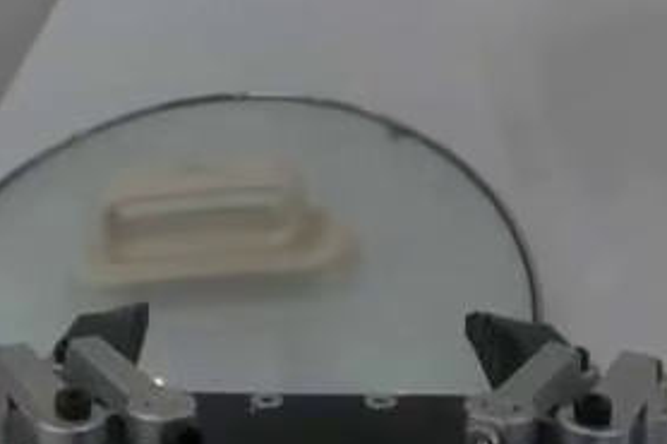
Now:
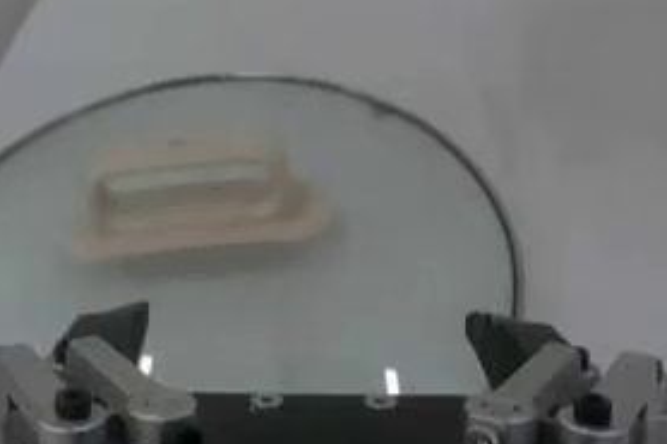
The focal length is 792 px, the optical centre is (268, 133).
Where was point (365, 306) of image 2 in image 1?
[381, 335]
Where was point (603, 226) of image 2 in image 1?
[624, 256]
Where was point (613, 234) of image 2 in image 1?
[634, 263]
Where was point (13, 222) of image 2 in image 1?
[24, 242]
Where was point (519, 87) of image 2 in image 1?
[537, 110]
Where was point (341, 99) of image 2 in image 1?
[357, 121]
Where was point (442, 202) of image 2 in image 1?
[460, 229]
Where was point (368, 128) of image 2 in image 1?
[384, 151]
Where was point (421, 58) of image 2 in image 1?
[437, 79]
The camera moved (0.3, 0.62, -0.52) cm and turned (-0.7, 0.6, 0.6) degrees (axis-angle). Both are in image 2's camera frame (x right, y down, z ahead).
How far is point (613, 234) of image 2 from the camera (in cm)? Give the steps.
Match in image 1: (634, 263)
Lens distortion: small
Corrected for the turn = (634, 263) rotated by (0.7, -0.6, -0.6) degrees = (625, 249)
Disparity in y = 249 - 234 = 15 px
Pixels from centre = 249 - 133 = 116 px
Depth = (focal length * move down - pixels from centre * move ahead) / disparity = (792 * 0.62 - 116 * (-0.52)) / 15 = (491.04 - (-60.32)) / 15 = 551.36 / 15 = 36.8 cm
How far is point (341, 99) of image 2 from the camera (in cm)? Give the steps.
Match in image 1: (357, 121)
Lens distortion: small
Corrected for the turn = (357, 121) rotated by (0.7, -0.6, -0.6) degrees = (348, 110)
Disparity in y = 110 - 99 = 11 px
Pixels from centre = 110 - 133 = -23 px
Depth = (focal length * move down - pixels from centre * move ahead) / disparity = (792 * 0.62 - (-23) * (-0.52)) / 11 = (491.04 - 11.96) / 11 = 479.08 / 11 = 43.6 cm
